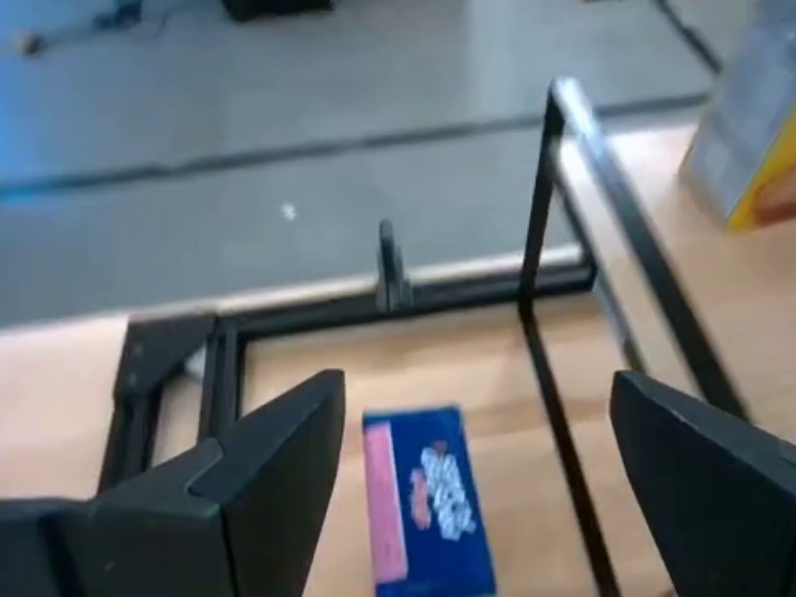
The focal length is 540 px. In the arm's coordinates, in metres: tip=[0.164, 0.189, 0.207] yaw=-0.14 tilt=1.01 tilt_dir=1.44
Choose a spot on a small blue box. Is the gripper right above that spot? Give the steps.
Small blue box: at (431, 496)
Where the gripper would land: (474, 534)
Error right in the image: about -0.015 m
Error up in the image: about 0.014 m
Image right, in the arm's axes = (cos(yaw), sin(yaw)) = (cos(-0.14), sin(-0.14)) = (0.990, -0.140)
Image up, in the arm's axes = (-sin(yaw), cos(yaw)) = (0.140, 0.990)
Move = error right * image right + error up * image up = -0.015 * (0.990, -0.140) + 0.014 * (0.140, 0.990) = (-0.013, 0.016) m
Goal = tip + move = (0.164, 0.189) + (-0.013, 0.016) = (0.151, 0.205) m
Distance to move = sqrt((-0.013)^2 + 0.016^2) = 0.021 m
Lined up (within 0.02 m)? 0.021 >= 0.02, so no
